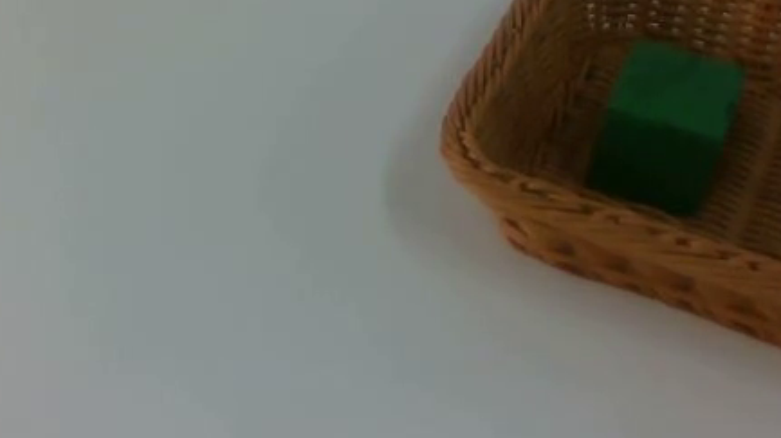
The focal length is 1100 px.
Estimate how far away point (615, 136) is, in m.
0.473
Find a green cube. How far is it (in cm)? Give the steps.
Pixel: (671, 107)
Edges: (640, 203), (690, 53)
Apparent size = √((690 − 640)² + (203 − 53)²) = 158 px
Actual size ≈ 6.8 cm
Depth = focal length × actual size ÷ apparent size = 1100 × 6.8 ÷ 158 = 47.3 cm
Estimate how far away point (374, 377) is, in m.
0.456
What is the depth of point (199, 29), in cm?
60.0
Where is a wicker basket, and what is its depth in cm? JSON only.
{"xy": [753, 262], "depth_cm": 40.9}
